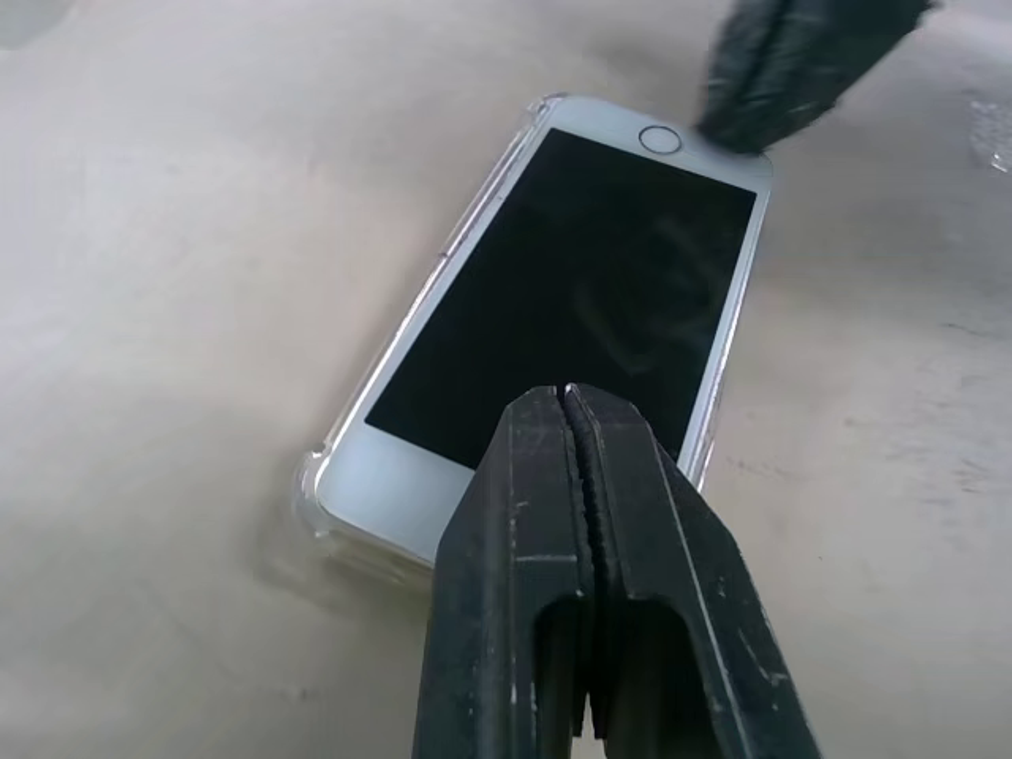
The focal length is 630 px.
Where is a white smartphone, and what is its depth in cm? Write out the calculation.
Position in the image: (592, 275)
Edge pixels: (431, 275), (708, 454)
Apparent size = sqrt((708 - 431)^2 + (454 - 275)^2) = 330 px
Physical size: about 6.3 cm
Depth = focal length * physical size / apparent size = 630 * 6.3 / 330 = 12.0 cm
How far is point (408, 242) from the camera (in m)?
0.14
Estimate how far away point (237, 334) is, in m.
0.12
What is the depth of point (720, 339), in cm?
12.2
